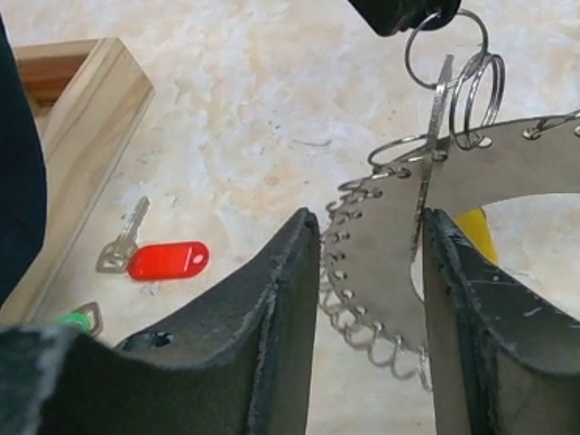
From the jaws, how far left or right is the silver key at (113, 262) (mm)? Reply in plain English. Just about 149 mm left.
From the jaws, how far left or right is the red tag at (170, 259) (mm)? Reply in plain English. Just about 112 mm left.
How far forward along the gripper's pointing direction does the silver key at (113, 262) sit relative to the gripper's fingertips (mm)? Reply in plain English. 92 mm.
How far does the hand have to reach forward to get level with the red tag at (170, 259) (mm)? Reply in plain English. Something like 88 mm.
